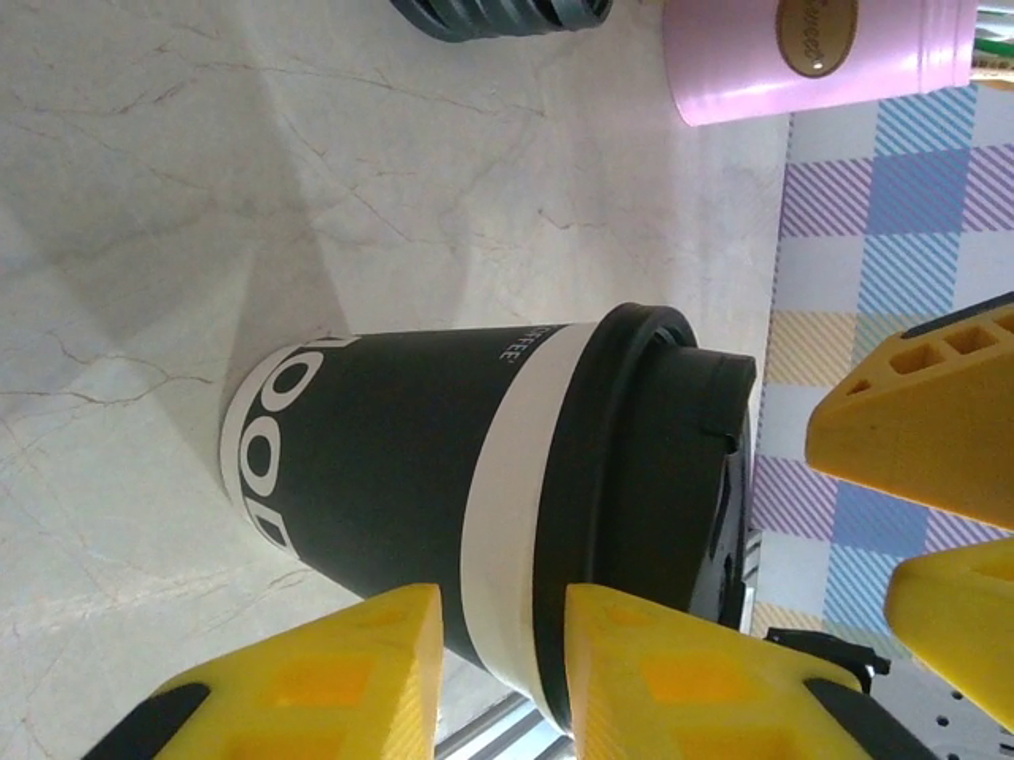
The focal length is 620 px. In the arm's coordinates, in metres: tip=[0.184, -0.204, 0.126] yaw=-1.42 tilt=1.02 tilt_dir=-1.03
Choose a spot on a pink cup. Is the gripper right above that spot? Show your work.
Pink cup: at (745, 59)
Where the gripper would land: (133, 497)
Error right in the image ≈ 0.327 m
Error up in the image ≈ 0.189 m
Image right, in the arm's axes = (cos(yaw), sin(yaw)) = (cos(-1.42), sin(-1.42)) = (0.150, -0.989)
Image up, in the arm's axes = (-sin(yaw), cos(yaw)) = (0.989, 0.150)
Move = error right · image right + error up · image up = 0.327 · (0.150, -0.989) + 0.189 · (0.989, 0.150) = (0.236, -0.295) m
Goal = tip + move = (0.184, -0.204) + (0.236, -0.295) = (0.420, -0.499) m
Distance to move = √(0.236² + (-0.295)²) = 0.378 m
Lined up (within 0.02 m)? 0.378 ≥ 0.02, so no
